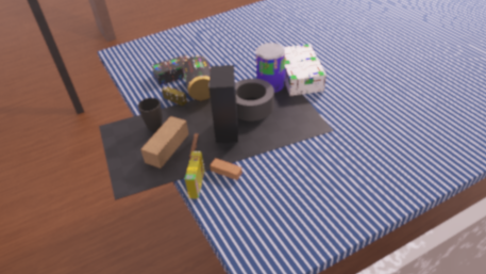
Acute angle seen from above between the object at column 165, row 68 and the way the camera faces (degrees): 66
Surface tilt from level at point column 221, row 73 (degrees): 0
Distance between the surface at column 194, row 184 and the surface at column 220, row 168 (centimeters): 8.5
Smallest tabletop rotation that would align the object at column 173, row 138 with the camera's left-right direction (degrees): 65
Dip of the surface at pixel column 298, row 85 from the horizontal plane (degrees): 90
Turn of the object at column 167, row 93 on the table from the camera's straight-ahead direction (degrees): 54
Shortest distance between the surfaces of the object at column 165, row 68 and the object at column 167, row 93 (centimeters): 5.4
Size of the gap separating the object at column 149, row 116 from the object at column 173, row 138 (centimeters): 2.5
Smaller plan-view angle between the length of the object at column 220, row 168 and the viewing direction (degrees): 61
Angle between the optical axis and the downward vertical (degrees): 48
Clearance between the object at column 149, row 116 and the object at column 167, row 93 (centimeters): 7.5
